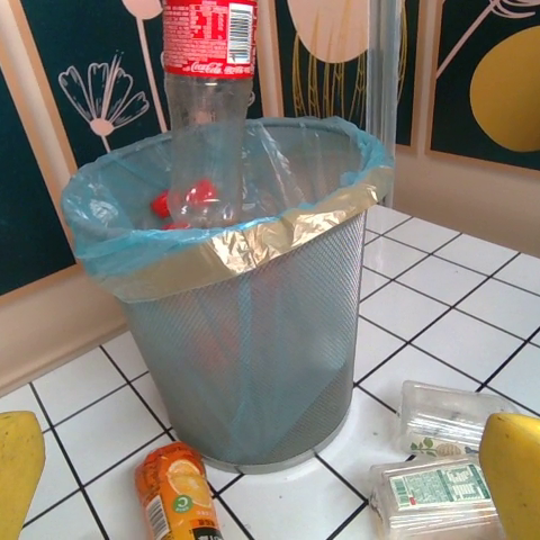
sideways move needed to align with the orange bottle? Use inches. Answer: left: 3 in
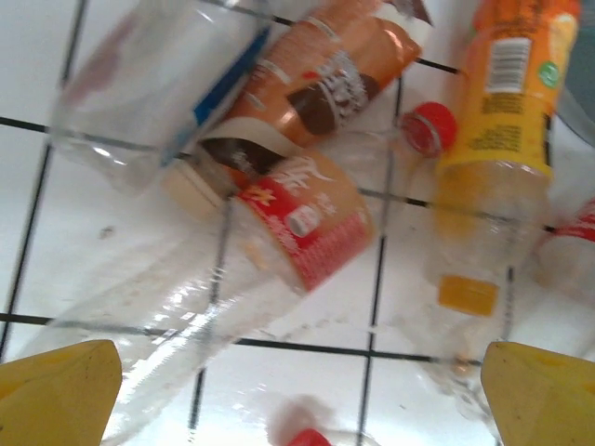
sideways move needed to align with the bottle at (153,85)? Use inches. Answer: left: 3 in
